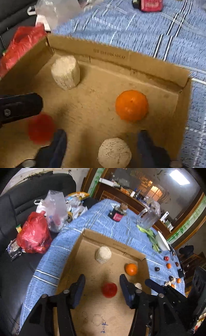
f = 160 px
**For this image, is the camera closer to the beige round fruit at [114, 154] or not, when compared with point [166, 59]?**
Yes

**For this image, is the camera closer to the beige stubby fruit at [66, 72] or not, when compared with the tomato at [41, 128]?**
No

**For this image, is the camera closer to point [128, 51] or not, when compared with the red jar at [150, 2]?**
Yes

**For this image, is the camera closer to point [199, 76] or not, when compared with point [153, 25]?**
Yes

